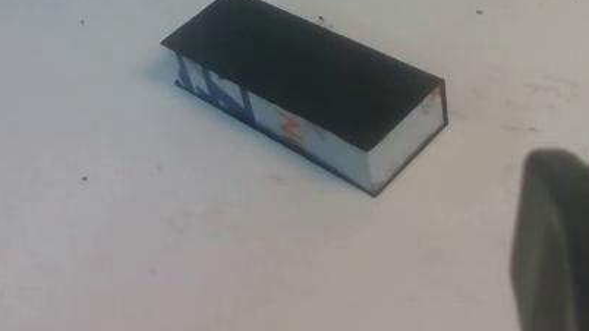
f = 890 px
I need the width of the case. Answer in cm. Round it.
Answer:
about 7 centimetres
